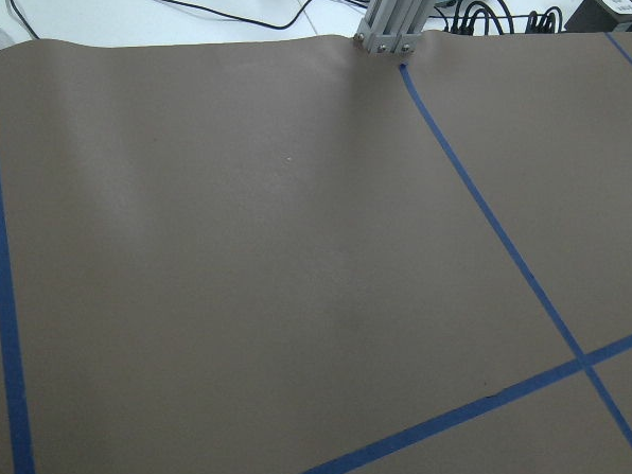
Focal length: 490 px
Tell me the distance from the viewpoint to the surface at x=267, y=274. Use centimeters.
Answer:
37.4
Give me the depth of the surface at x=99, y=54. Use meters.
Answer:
0.445
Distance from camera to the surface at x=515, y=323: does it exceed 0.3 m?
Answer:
yes
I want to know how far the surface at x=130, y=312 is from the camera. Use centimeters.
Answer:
33.2
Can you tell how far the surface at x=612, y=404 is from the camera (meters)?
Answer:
0.391
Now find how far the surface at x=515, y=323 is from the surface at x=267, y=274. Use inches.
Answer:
8.3
